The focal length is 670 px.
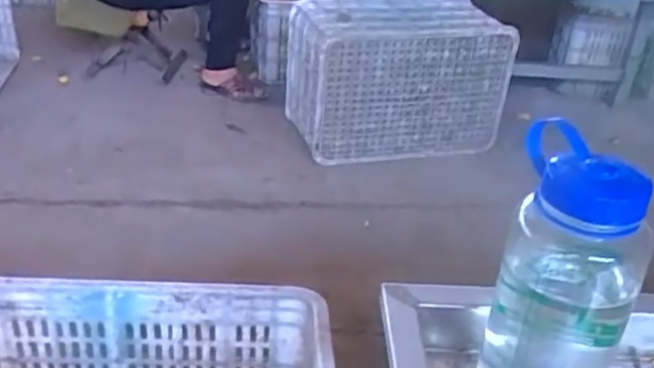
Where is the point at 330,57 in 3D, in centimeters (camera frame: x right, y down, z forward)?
(0.7, -29.4, 157.0)

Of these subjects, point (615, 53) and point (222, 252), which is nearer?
point (222, 252)

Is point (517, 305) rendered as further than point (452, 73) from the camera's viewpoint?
No

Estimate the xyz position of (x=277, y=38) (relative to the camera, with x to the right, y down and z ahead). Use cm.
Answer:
(-15.2, -44.8, 207.3)

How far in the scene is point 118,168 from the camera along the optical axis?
1.548 metres

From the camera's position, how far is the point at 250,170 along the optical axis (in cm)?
168.8

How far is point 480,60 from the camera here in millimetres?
1662

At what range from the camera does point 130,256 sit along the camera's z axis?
57.06 inches

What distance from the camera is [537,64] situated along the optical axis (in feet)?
6.910

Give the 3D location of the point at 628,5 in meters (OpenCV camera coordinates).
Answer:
(0.877, -0.520, 2.014)

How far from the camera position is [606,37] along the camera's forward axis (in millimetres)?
2132

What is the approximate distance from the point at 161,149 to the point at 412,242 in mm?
665

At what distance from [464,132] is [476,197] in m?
0.262

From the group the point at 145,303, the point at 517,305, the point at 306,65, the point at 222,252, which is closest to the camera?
the point at 517,305

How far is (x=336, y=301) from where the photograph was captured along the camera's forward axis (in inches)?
48.78

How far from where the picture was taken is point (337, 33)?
1559 mm

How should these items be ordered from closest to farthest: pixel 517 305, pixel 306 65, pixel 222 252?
pixel 517 305 < pixel 222 252 < pixel 306 65

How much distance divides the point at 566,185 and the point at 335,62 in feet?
3.856

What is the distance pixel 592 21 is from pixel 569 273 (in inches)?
70.11

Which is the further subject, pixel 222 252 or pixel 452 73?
pixel 452 73

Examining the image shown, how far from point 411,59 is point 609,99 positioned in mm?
929

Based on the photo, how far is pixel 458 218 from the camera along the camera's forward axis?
153.7cm

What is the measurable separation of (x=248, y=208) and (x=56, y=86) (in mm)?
852
